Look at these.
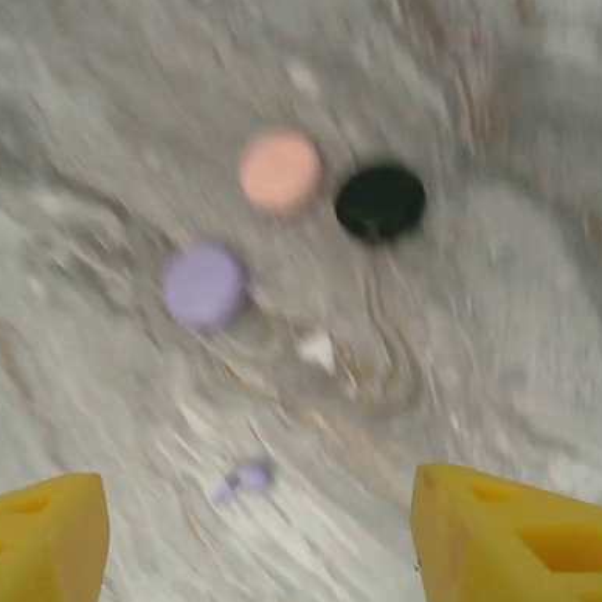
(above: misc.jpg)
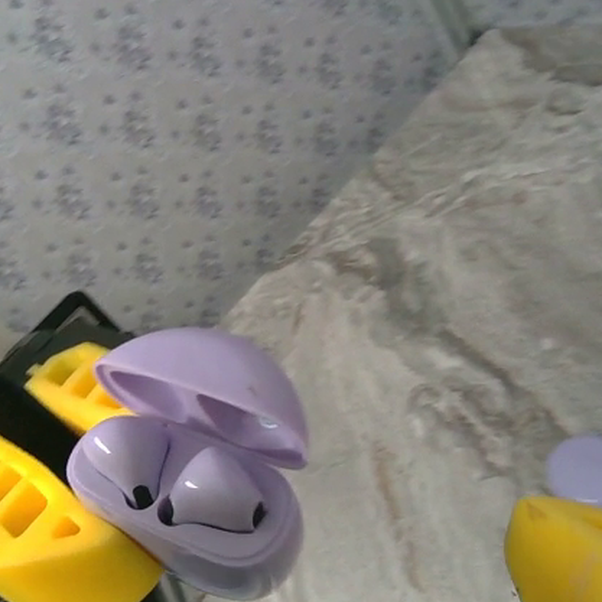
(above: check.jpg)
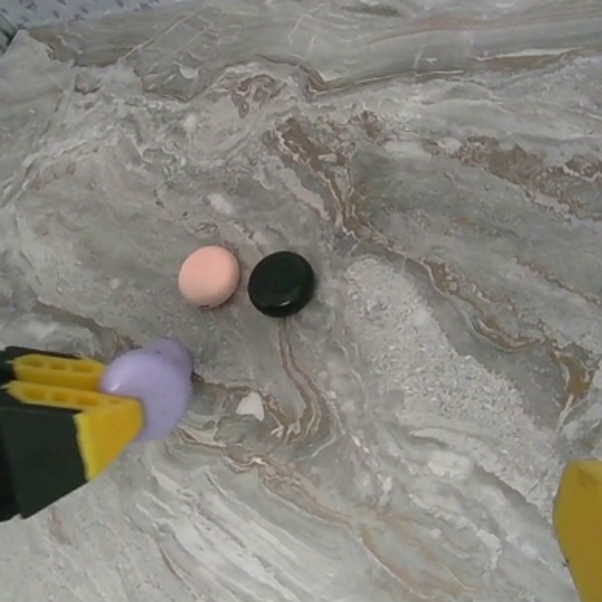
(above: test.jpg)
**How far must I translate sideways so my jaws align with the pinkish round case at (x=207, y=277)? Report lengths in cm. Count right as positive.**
-3.3

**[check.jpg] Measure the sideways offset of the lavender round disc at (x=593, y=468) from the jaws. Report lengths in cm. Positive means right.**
22.5

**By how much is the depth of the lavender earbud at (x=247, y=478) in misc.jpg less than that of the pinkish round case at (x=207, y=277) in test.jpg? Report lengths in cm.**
14.2

